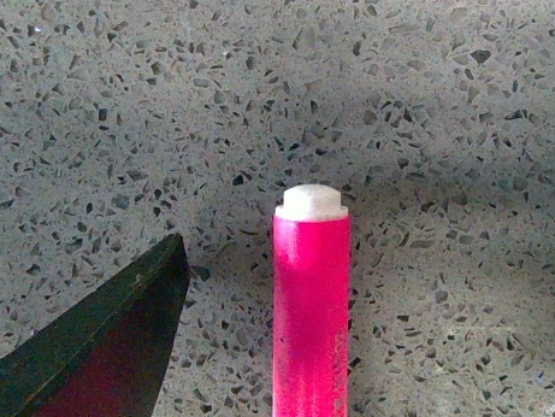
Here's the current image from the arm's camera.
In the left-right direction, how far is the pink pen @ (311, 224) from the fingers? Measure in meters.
Left: 0.013 meters

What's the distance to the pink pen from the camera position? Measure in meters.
~0.093 meters

